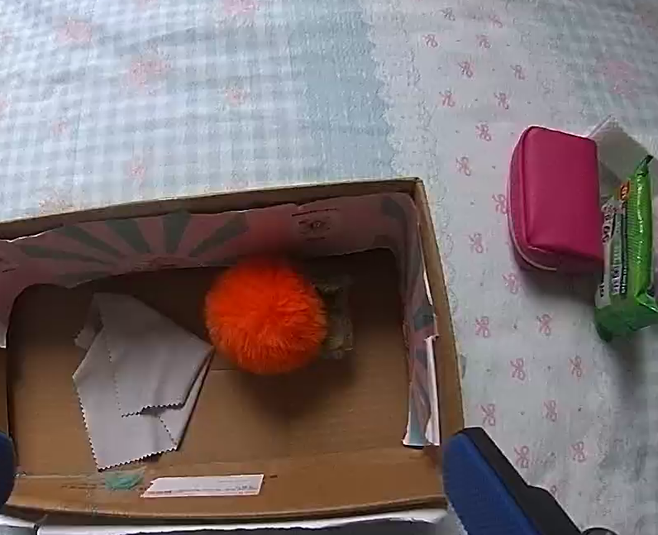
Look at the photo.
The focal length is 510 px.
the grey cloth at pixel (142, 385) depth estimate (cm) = 33.2
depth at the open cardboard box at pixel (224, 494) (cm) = 24.5
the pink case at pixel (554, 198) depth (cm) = 33.3
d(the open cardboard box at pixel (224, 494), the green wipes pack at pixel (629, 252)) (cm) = 29.5
